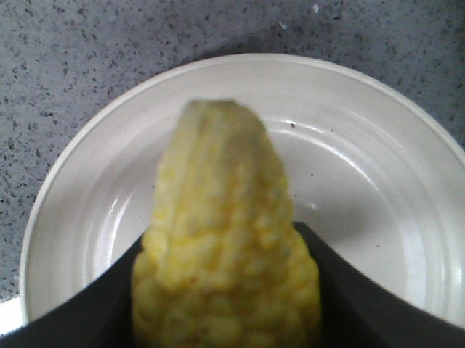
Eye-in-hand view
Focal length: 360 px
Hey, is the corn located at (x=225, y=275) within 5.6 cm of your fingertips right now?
Yes
